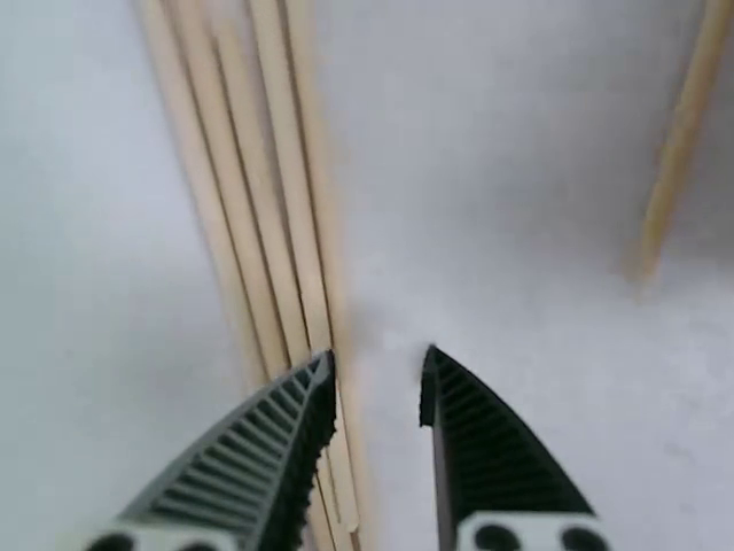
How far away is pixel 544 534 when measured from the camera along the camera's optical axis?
7.5 cm

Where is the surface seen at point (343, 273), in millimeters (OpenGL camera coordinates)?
(-7, 1, -139)

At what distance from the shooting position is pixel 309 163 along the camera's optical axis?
0.127m

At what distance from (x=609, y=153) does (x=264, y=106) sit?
0.272 ft

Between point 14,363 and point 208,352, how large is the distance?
0.190 ft

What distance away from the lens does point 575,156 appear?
12.5 cm

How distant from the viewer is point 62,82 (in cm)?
12.2

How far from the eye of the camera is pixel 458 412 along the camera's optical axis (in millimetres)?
106

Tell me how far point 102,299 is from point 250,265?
4.3 centimetres

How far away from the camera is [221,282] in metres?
0.140

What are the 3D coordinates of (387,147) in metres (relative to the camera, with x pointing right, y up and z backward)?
(0.004, 0.032, -0.125)

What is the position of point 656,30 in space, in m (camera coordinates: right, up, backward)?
(0.063, 0.054, -0.113)

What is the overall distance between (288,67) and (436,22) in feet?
0.114

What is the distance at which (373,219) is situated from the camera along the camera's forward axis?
133mm

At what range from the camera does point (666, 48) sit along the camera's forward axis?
11.5 centimetres

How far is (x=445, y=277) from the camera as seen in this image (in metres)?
0.138

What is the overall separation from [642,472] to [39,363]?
0.605 ft

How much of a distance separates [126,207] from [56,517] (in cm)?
11.7
